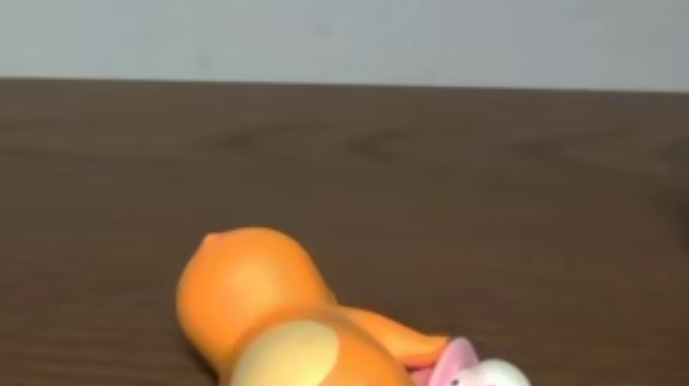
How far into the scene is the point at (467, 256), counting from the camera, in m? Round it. The depth is 0.43 meters.
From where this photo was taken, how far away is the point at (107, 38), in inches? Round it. 23 inches.
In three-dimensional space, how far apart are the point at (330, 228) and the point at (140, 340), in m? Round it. My estimate is 0.13 meters.
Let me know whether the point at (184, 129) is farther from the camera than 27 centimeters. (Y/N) Y.
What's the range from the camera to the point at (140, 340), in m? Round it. Depth: 0.36 meters.
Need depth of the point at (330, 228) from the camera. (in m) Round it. Approximately 0.45 meters.
